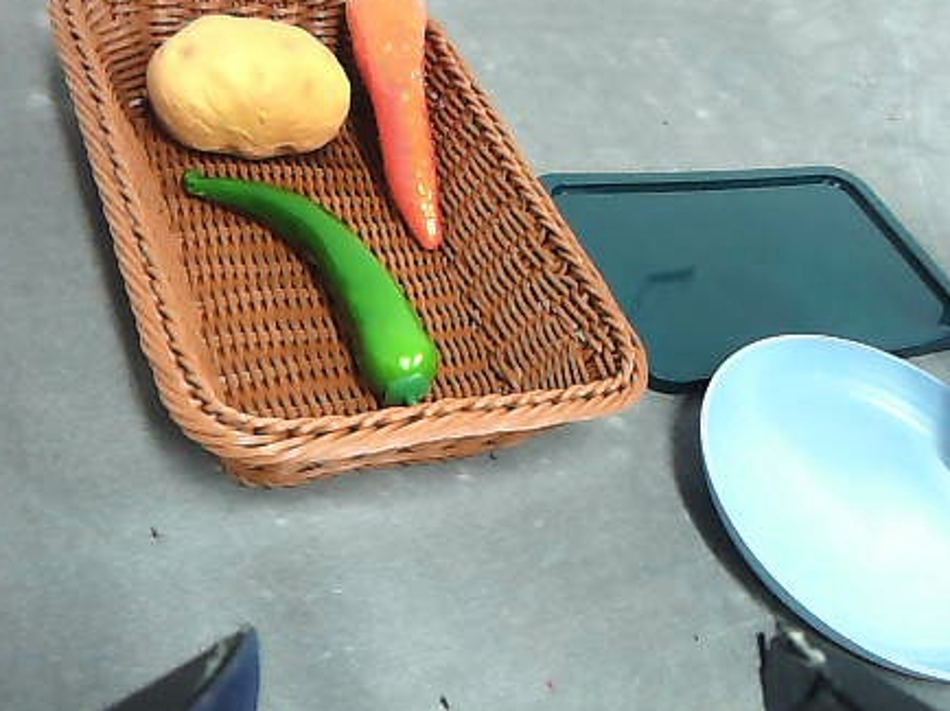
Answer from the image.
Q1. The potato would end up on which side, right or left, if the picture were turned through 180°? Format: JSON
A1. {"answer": "right"}

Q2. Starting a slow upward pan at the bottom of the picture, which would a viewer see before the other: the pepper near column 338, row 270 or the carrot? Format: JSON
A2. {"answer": "the pepper"}

